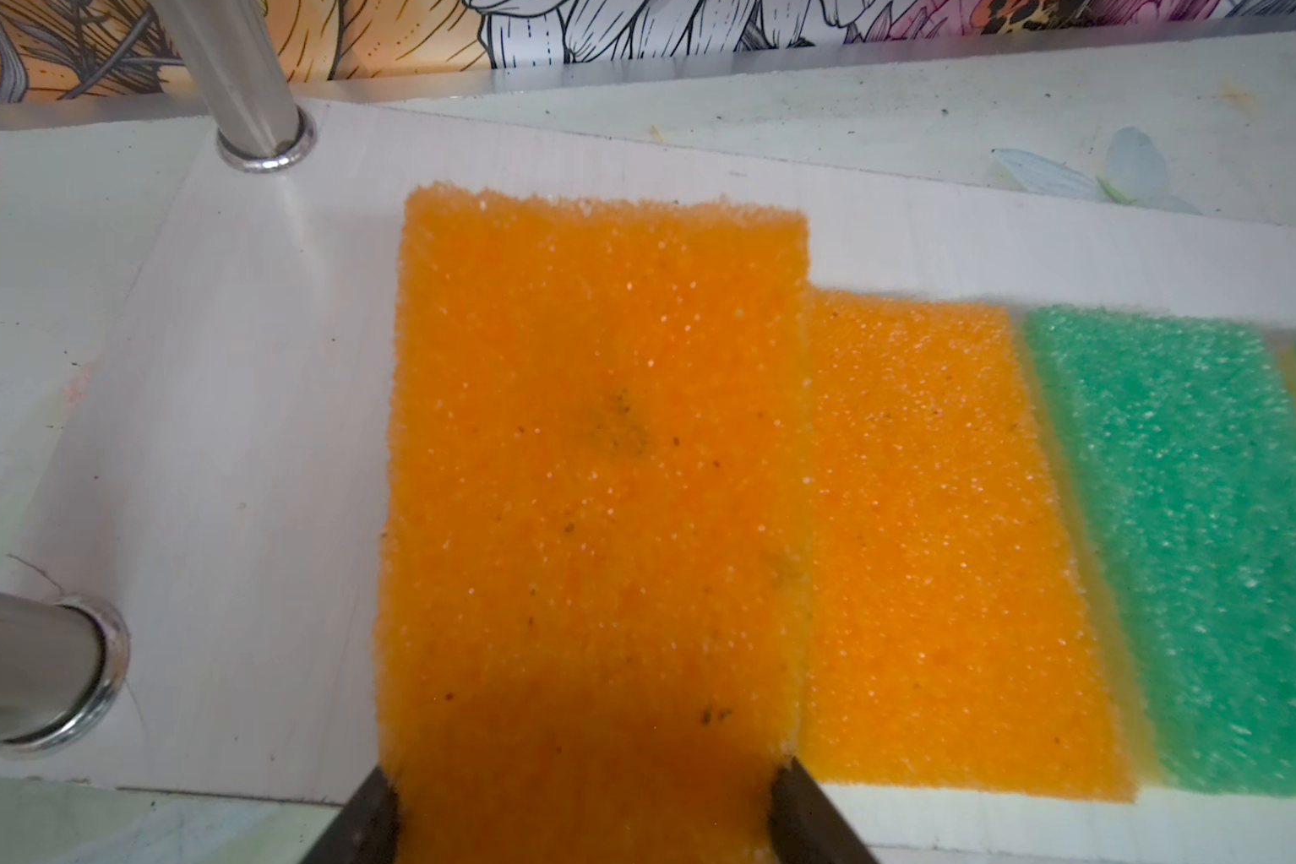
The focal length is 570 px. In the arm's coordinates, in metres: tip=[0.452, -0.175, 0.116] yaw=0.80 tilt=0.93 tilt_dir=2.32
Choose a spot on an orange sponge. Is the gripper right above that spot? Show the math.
Orange sponge: pixel (588, 453)
Going straight down, the gripper lands at: (574, 773)
Error right in the image ≈ -0.002 m
Error up in the image ≈ 0.040 m
Image right, in the arm's axes = (cos(yaw), sin(yaw)) = (cos(0.80), sin(0.80)) = (0.697, 0.717)
Image up, in the arm's axes = (-sin(yaw), cos(yaw)) = (-0.717, 0.697)
Move = error right * image right + error up * image up = -0.002 * (0.697, 0.717) + 0.040 * (-0.717, 0.697) = (-0.030, 0.026) m
Goal = tip + move = (0.452, -0.175) + (-0.030, 0.026) = (0.422, -0.149) m
Length of the move = sqrt((-0.030)^2 + 0.026^2) = 0.040 m
Lined up (within 0.02 m)? 0.040 >= 0.02, so no
